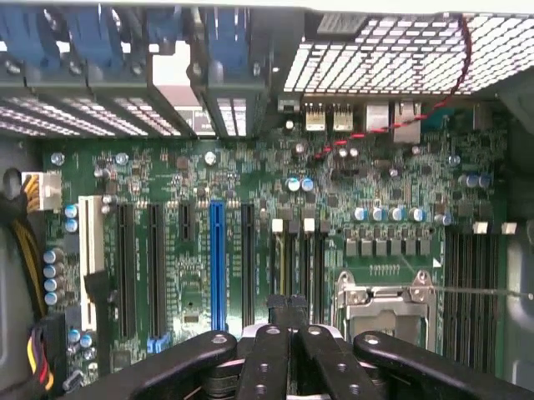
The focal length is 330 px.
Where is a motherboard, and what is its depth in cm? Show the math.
Location: (198, 228)
Edge pixels: (47, 263), (490, 233)
Span in pixels = sqrt((490 - 47)^2 + (263 - 233)^2) = 444 px
True span ≈ 29.1 cm
Depth = focal length * true span / span in pixels = 330 * 29.1 / 444 = 21.6 cm
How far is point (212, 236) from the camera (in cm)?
21.7
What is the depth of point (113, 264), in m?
0.222
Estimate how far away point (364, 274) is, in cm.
23.0
